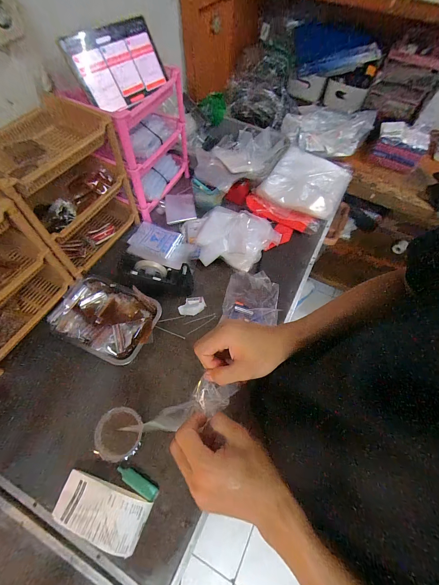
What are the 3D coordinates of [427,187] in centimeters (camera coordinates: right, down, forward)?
(88.5, -44.6, 108.3)

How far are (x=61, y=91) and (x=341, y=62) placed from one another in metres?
1.252

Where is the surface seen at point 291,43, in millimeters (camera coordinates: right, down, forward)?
(308, -1064, 1085)

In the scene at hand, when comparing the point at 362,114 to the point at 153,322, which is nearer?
the point at 153,322

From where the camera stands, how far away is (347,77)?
122.3 centimetres

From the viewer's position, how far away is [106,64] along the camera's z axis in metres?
0.637

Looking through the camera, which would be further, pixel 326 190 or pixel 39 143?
pixel 326 190

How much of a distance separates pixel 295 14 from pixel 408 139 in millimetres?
721

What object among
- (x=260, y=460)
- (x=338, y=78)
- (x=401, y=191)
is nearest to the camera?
(x=260, y=460)

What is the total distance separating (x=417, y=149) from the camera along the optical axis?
1.032m

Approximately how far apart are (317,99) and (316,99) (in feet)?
0.058

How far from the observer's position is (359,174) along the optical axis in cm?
105.4

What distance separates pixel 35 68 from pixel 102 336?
641 mm

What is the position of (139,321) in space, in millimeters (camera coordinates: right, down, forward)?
(-211, 75, 668)

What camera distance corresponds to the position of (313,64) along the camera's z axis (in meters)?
1.207

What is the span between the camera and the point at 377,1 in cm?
96.2

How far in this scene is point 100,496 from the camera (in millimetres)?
492

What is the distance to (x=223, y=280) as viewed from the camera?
0.775 meters

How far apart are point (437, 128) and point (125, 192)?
149.2 cm

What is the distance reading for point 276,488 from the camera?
0.849ft

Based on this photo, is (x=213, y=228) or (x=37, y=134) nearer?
(x=37, y=134)

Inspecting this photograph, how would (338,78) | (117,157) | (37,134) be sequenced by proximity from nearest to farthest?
(37,134) → (117,157) → (338,78)

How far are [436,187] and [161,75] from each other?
45.29 inches
